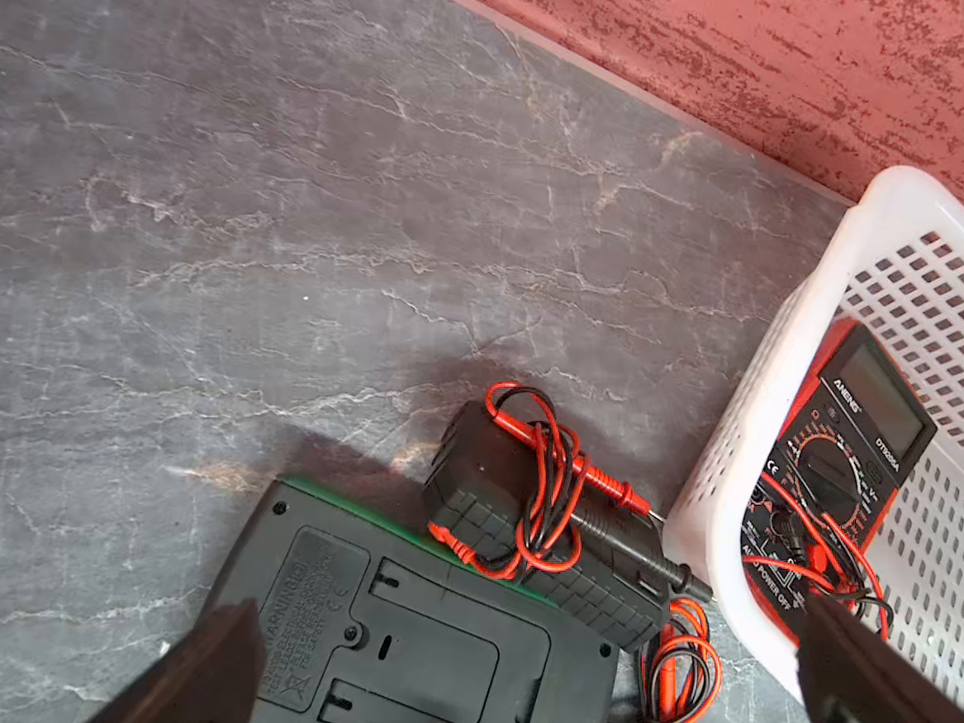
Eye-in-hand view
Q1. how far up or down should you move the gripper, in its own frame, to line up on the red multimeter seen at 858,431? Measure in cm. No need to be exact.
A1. Down: 12 centimetres

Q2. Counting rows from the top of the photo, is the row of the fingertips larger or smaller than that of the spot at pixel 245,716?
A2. Smaller

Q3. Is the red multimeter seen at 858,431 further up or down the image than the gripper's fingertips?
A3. Up

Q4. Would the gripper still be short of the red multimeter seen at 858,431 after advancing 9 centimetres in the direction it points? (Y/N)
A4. Y

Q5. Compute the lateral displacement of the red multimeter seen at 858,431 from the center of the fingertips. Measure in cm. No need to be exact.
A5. Right: 20 centimetres

